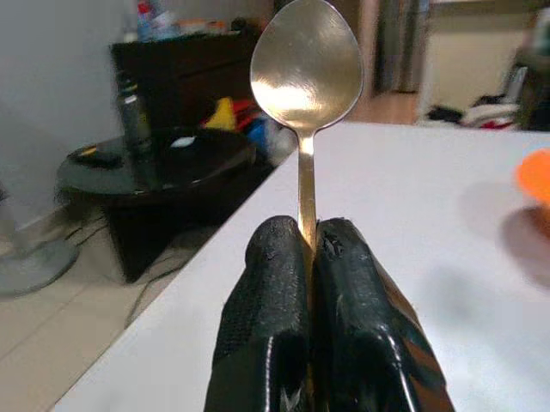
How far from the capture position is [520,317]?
0.919 feet

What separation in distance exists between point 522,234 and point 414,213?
11.1 centimetres

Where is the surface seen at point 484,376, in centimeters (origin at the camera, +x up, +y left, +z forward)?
(-11.5, -13.6, 23.6)

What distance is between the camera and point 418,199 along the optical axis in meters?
0.456

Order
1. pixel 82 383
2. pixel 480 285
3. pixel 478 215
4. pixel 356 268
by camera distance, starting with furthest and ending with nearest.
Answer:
1. pixel 478 215
2. pixel 480 285
3. pixel 82 383
4. pixel 356 268

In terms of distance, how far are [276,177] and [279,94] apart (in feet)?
1.363

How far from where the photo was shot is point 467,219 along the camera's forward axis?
408 mm

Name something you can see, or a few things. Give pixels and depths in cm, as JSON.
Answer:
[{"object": "shiny metal spoon", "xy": [305, 101], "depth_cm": 12.5}]

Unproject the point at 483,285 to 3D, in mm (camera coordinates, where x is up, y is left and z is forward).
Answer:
(-71, -180, 313)

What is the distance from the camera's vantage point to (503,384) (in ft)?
0.757

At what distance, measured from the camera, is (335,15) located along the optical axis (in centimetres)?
13.0

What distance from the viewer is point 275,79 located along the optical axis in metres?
0.128

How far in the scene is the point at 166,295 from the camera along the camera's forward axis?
0.318 m

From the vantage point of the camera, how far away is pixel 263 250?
77mm

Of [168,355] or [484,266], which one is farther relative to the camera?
[484,266]

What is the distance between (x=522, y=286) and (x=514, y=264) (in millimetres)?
30

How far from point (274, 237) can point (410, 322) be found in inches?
1.30

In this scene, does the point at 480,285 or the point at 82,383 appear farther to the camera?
the point at 480,285
